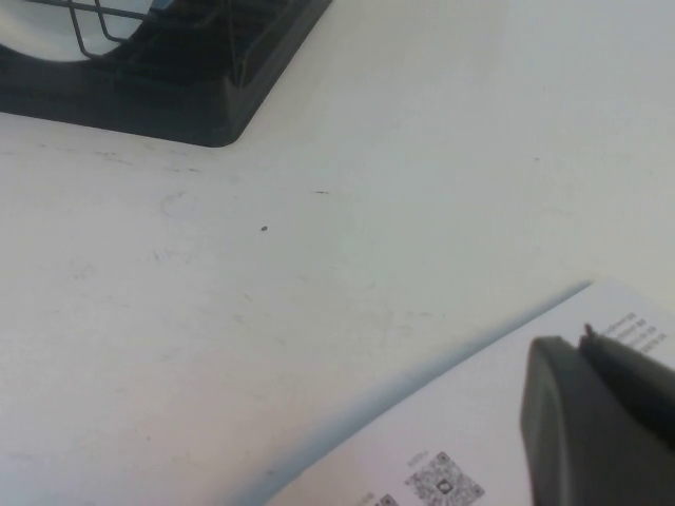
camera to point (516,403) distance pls 25.0 centimetres
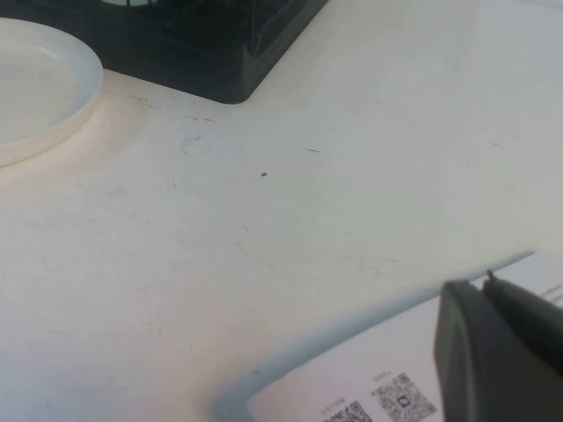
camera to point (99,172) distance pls 33.0 centimetres
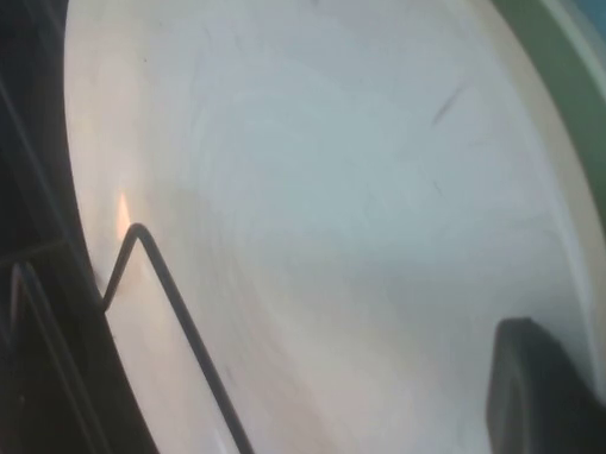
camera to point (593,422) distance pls 8.2 centimetres
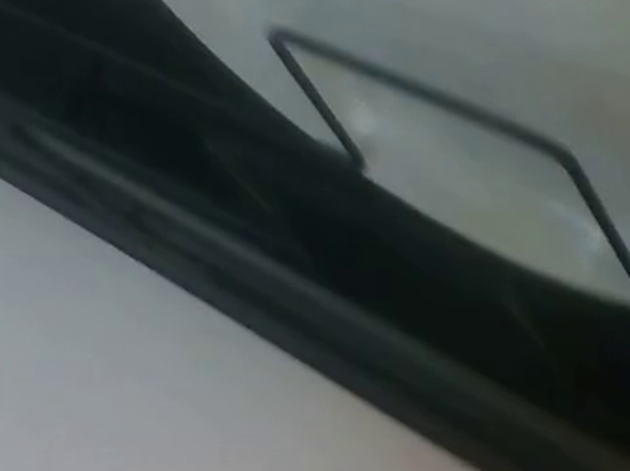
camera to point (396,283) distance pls 33.5 centimetres
